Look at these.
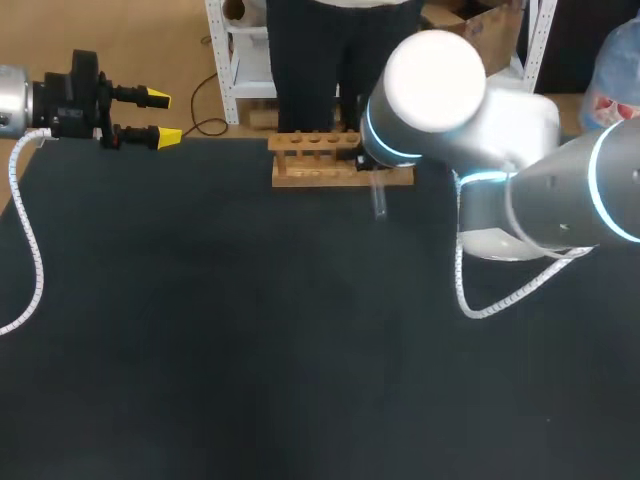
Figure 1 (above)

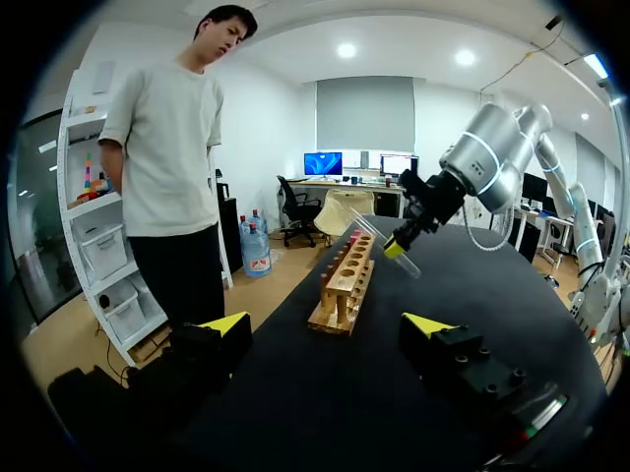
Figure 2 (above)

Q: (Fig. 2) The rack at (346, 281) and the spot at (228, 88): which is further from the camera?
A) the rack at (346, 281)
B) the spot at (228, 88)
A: B) the spot at (228, 88)
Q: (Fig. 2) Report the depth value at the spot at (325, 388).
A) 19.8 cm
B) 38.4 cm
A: A) 19.8 cm
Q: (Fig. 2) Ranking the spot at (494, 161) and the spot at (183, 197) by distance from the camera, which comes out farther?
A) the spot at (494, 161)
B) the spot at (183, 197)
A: B) the spot at (183, 197)
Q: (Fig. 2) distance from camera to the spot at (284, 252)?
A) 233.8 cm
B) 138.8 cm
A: A) 233.8 cm
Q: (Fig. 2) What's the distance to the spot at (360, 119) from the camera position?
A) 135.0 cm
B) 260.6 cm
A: B) 260.6 cm
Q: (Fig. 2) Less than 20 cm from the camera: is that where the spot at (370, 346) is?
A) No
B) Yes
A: A) No
